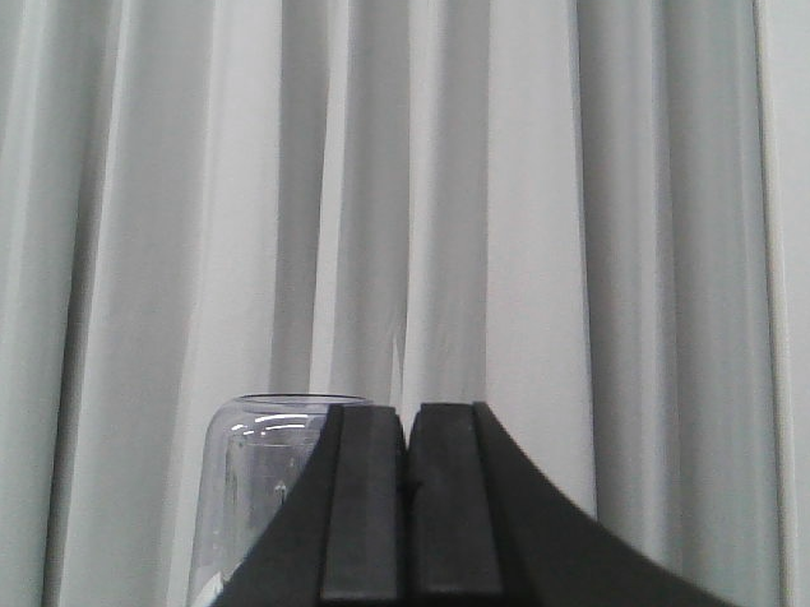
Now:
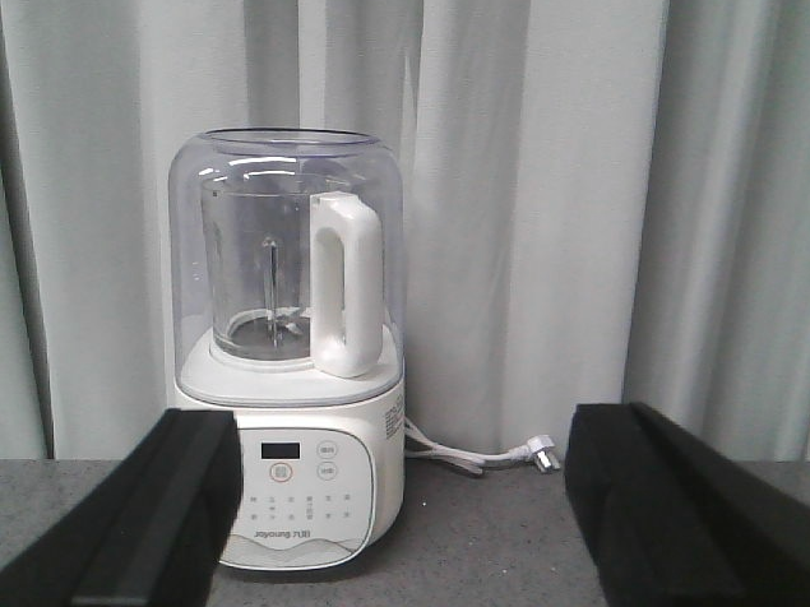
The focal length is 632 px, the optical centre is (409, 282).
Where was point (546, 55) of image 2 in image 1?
[500, 340]
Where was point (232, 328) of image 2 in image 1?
[236, 567]
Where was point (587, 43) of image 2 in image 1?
[530, 332]
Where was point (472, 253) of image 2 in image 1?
hidden
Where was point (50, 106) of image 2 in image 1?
[114, 380]
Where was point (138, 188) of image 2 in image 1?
[170, 446]
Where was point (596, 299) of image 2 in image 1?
hidden
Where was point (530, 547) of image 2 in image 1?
out of view
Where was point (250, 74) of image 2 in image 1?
[273, 354]
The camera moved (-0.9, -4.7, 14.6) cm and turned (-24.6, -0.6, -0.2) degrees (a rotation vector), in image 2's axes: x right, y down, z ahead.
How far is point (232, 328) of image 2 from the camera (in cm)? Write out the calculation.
Match in image 1: (236, 567)
Lens distortion: small
Without the rotation = (236, 567) rotated by (24.6, 0.6, 0.2) degrees = (258, 278)
Shift in y = 278 − 328 = -50 px
Pixels from centre = 278 − 282 = -4 px
Depth = (focal length × move down − pixels from centre × move ahead) / shift = (632 × (-4.7) − (-4) × 14.6) / (-50) = (-2970.4 − (-58.4)) / (-50) = -2912 / (-50) = 58.2 cm
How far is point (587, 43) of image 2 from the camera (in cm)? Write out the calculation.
Match in image 1: (530, 332)
Lens distortion: small
Without the rotation = (530, 332) rotated by (24.6, 0.6, 0.2) degrees = (545, 51)
Shift in x = 545 − 587 = -42 px
Pixels from centre = 545 − 409 = 136 px
Depth = (focal length × move right − pixels from centre × move ahead) / shift = (632 × (-0.9) − 136 × 14.6) / (-42) = (-568.8 − 1985.6) / (-42) = -2554.4 / (-42) = 60.8 cm
